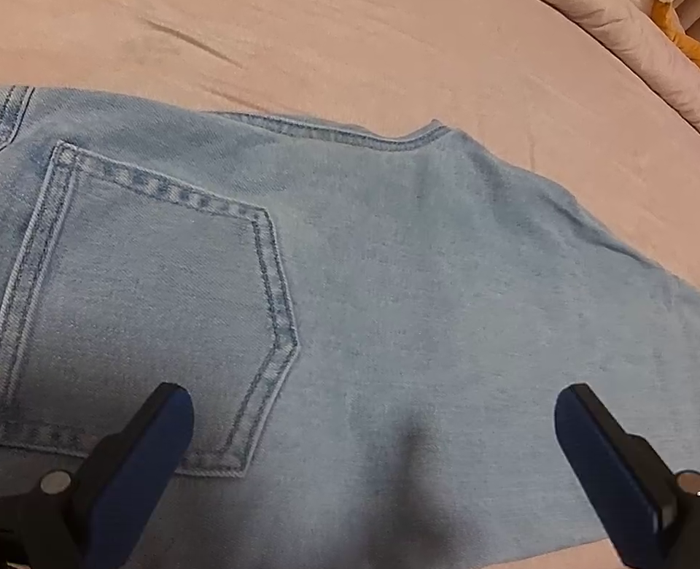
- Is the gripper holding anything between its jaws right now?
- No, its jaws are open and nothing is held between them.
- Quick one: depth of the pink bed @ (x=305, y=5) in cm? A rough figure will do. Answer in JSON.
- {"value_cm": 27}
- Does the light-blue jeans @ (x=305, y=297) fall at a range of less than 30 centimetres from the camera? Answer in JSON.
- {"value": true}
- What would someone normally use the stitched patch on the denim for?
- It's a pocket, normally used for carrying small things like a phone or a wallet.
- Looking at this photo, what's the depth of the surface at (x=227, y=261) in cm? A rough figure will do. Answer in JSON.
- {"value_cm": 15}
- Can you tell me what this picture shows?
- A pair of light-blue denim jeans lies spread out on a pinkish fabric surface, with the open jaws of a gripper in the foreground.
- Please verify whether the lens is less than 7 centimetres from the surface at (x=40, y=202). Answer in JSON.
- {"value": false}
